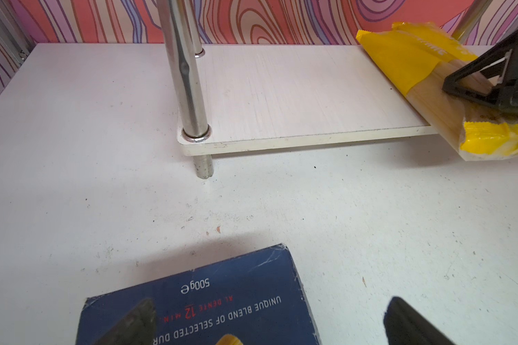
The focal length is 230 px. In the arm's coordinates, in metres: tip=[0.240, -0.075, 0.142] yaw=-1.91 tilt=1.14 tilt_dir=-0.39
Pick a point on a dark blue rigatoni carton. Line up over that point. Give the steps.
Dark blue rigatoni carton: at (223, 322)
Spot straight below the gripper: (256, 338)
Error right in the image: about -0.022 m
Error up in the image: about 0.007 m
Image right, in the arm's axes = (cos(yaw), sin(yaw)) = (cos(-1.91), sin(-1.91)) = (-0.333, -0.943)
Image up, in the arm's axes = (-sin(yaw), cos(yaw)) = (0.943, -0.333)
Move = error right * image right + error up * image up = -0.022 * (-0.333, -0.943) + 0.007 * (0.943, -0.333) = (0.014, 0.018) m
New position = tip + move = (0.240, -0.075) + (0.014, 0.018) = (0.254, -0.057) m
Distance to move = sqrt(0.014^2 + 0.018^2) = 0.023 m
Lined up already (within 0.02 m)? 0.023 >= 0.02, so no
